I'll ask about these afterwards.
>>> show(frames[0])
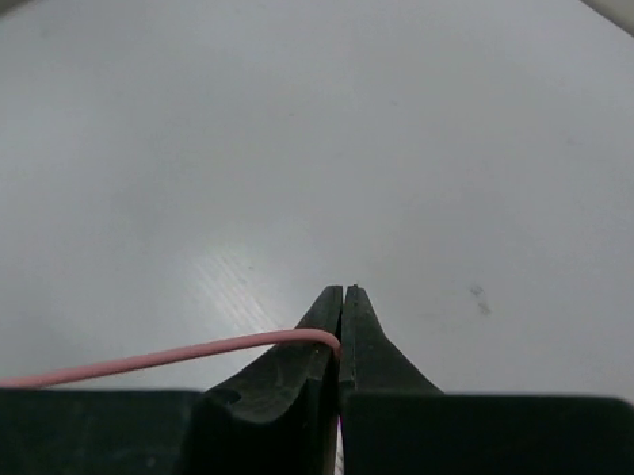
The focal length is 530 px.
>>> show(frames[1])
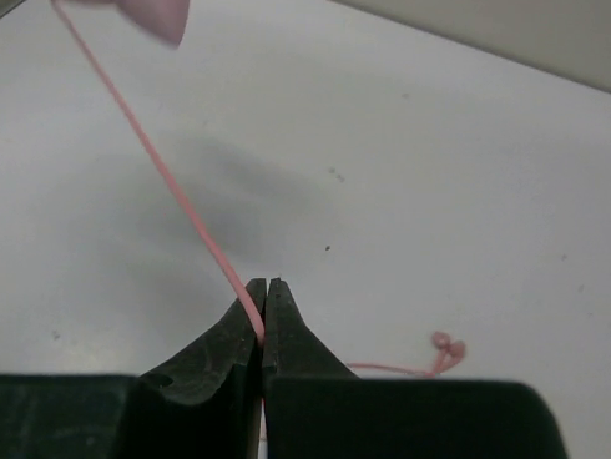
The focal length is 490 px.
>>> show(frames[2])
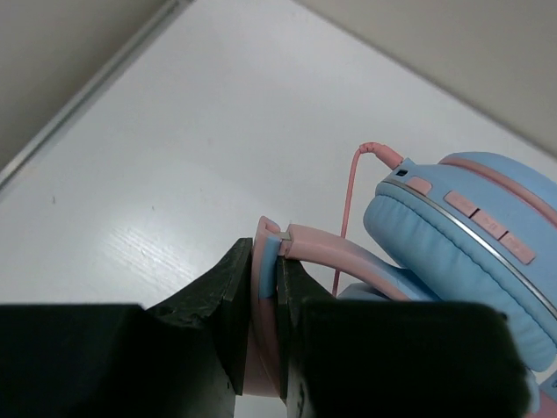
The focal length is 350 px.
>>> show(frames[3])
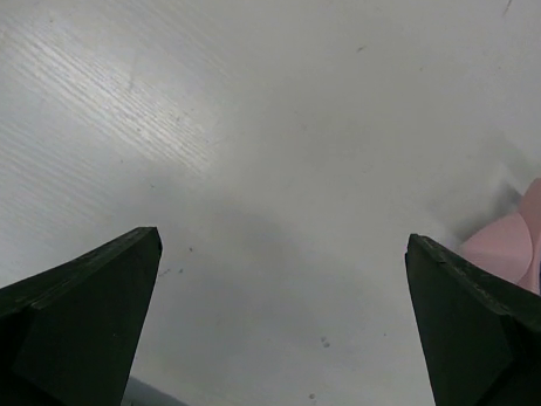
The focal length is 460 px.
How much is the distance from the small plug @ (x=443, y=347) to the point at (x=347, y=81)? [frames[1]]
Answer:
about 370 mm
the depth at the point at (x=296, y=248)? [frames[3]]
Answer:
about 323 mm
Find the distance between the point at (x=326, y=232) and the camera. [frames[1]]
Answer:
about 527 mm
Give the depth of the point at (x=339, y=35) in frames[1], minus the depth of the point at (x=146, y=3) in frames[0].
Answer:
126 mm
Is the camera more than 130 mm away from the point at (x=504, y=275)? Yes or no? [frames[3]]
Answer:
yes
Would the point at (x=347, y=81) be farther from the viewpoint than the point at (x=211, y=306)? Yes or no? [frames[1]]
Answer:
yes
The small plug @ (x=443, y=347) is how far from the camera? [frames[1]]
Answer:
about 467 mm
